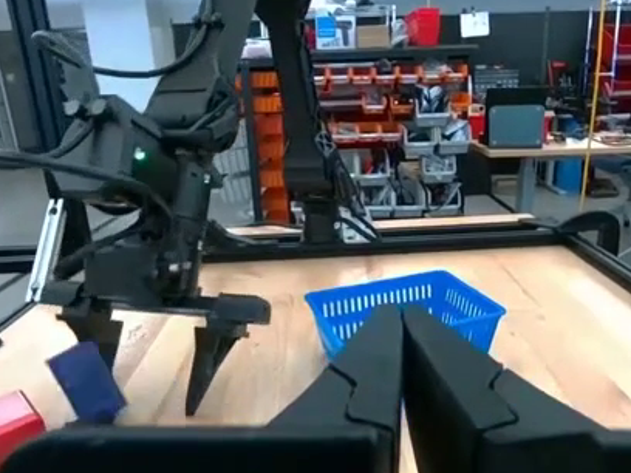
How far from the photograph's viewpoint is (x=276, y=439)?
0.116 feet

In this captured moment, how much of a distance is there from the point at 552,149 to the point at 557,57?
1886 mm

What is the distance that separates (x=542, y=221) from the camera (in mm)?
760

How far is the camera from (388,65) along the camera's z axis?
2.072 meters

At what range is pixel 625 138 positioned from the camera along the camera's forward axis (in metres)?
2.198

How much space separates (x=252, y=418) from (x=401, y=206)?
1.916 meters

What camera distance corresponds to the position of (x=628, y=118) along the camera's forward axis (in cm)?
283.1

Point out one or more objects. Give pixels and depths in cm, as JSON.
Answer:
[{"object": "dark blue block", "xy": [85, 379], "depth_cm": 39.3}]

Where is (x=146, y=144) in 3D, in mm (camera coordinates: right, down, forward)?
(-122, -67, 373)

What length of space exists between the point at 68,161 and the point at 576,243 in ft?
2.076

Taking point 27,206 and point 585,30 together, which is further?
point 27,206

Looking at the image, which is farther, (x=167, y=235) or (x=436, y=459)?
(x=167, y=235)

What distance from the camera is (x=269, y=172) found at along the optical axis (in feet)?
8.508

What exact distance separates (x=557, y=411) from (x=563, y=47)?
13.261 feet

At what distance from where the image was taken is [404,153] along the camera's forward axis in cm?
218.6

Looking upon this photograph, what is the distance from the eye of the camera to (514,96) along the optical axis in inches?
78.55

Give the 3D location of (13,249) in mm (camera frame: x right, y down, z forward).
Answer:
(-453, 20, 784)

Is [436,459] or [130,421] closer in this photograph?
[436,459]
